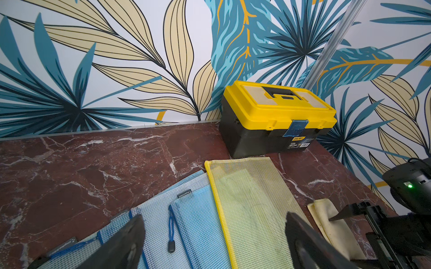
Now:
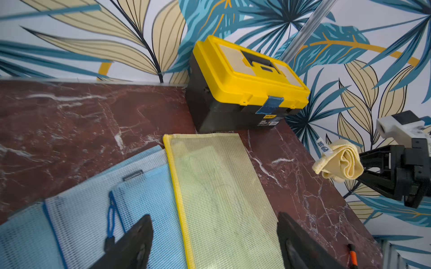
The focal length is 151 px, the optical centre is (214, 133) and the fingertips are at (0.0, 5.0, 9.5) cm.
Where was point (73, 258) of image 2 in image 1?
[148, 253]
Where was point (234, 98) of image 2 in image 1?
[260, 125]
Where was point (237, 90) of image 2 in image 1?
[263, 118]
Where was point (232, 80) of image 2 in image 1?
[257, 111]
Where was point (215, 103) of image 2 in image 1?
[245, 131]
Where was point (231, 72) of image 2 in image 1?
[256, 105]
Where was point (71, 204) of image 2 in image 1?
[145, 213]
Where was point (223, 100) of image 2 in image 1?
[251, 127]
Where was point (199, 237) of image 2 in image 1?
[241, 249]
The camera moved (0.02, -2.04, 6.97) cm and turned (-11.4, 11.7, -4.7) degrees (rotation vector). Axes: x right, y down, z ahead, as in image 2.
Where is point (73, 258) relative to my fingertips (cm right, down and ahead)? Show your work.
Same point in image 1: (148, 253)
Lens distortion: small
With the camera's turn undone = (148, 253) rotated by (11.4, -11.7, 4.7) degrees = (110, 214)
Shift in y = 214 - 258 = -44 px
Pixels from centre = 214 - 133 = 81 px
Depth = (focal length * move down - pixels from centre * move ahead) / shift = (151 * (-2.04) - 81 * 6.97) / (-44) = (-308.04 - 564.57) / (-44) = -872.61 / (-44) = 19.8 cm
Right of the camera ≈ -18.6 cm
Down from the camera ≈ 15.3 cm
Offset = (right, down, depth) - fingertips = (-18.6, 15.3, 19.8) - (0.0, 5.0, 9.5) = (-18.6, 10.3, 10.3) cm
Is that point where the fingertips would close? no
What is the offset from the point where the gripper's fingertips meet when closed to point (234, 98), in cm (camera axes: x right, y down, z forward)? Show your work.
Same point in image 1: (260, 125)
Lens distortion: small
With the camera's turn undone = (260, 125) rotated by (11.4, -11.7, 4.7) degrees = (230, 98)
Shift in x = 230 - 234 = -4 px, too small to triangulate
Depth ≈ 31.8 cm
Right of the camera ≈ 4.1 cm
Down from the camera ≈ -7.1 cm
Offset = (right, down, depth) - fingertips = (4.1, -7.1, 31.8) - (0.0, 5.0, 9.5) = (4.1, -12.1, 22.3) cm
Is that point where the fingertips would close? no
